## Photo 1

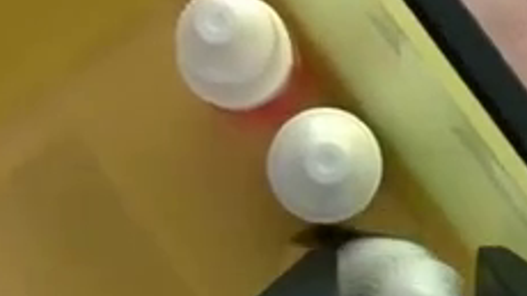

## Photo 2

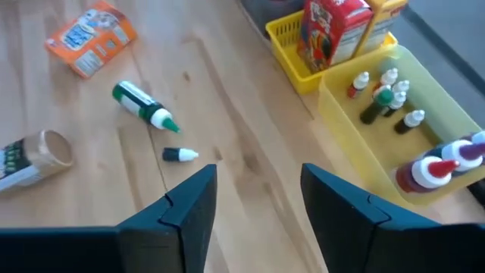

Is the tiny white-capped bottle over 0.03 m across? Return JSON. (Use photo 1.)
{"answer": false}
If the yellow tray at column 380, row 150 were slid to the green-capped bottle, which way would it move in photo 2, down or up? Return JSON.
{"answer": "up"}
